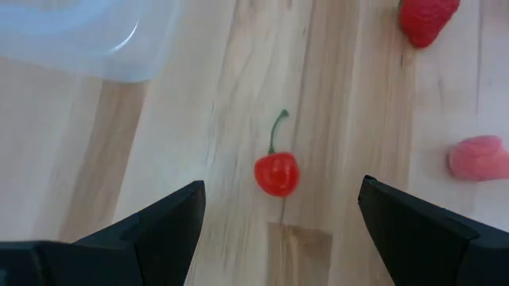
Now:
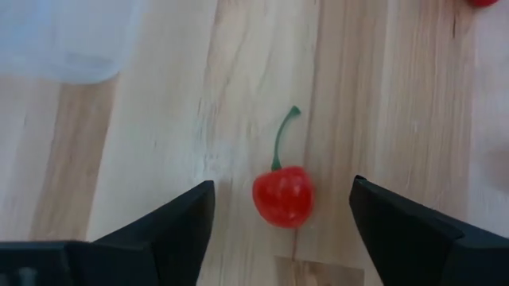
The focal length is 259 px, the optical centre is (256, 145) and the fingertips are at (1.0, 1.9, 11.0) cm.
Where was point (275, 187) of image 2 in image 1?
[271, 166]
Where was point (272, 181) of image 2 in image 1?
[269, 162]
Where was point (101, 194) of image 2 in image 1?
[130, 176]
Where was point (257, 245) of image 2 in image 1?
[254, 213]
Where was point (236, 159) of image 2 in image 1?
[240, 148]
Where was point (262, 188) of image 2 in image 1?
[261, 167]
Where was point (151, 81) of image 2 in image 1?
[176, 85]
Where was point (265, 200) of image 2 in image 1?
[263, 175]
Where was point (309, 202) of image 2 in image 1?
[295, 177]
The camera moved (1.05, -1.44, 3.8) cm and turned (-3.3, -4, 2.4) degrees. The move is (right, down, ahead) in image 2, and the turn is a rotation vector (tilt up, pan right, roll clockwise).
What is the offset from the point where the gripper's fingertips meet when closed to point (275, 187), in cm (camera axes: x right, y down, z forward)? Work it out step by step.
Match in image 1: (271, 166)
Lens distortion: small
Corrected for the turn = (271, 166) rotated by (3.3, 4, -2.4) degrees = (290, 150)
Disparity in y = 150 - 187 = -37 px
Pixels from centre = 150 - 145 = 5 px
Depth = (focal length · move down - pixels from centre · move ahead) / disparity = (259 · (-1.44) - 5 · 3.8) / (-37) = (-372.96 - 19) / (-37) = -391.96 / (-37) = 10.6 cm
Right of the camera = (x - centre x) · depth / focal length = (275 - 256) · 10.6 / 259 = 0.8 cm
Down from the camera = (y - centre y) · depth / focal length = (187 - 145) · 10.6 / 259 = 1.7 cm
From the fingertips = (right, down, depth) - fingertips = (0.8, 1.7, 10.6) - (1.0, 1.9, 11.0) = (-0.2, -0.2, -0.4) cm
Is that point where the fingertips would close? yes
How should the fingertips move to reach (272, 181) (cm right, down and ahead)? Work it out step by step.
Match in image 1: (269, 162)
Lens distortion: small
Corrected for the turn = (269, 162) rotated by (3.3, 4, -2.4) degrees = (288, 146)
Disparity in y = 146 - 181 = -35 px
Pixels from centre = 146 - 145 = 1 px
Depth = (focal length · move down - pixels from centre · move ahead) / disparity = (259 · (-1.44) - 1 · 3.8) / (-35) = (-372.96 - 3.8) / (-35) = -376.76 / (-35) = 10.8 cm
Right of the camera = (x - centre x) · depth / focal length = (272 - 256) · 10.8 / 259 = 0.7 cm
Down from the camera = (y - centre y) · depth / focal length = (181 - 145) · 10.8 / 259 = 1.5 cm
From the fingertips = (right, down, depth) - fingertips = (0.7, 1.5, 10.8) - (1.0, 1.9, 11.0) = (-0.3, -0.4, -0.2) cm
Is that point where the fingertips would close? yes
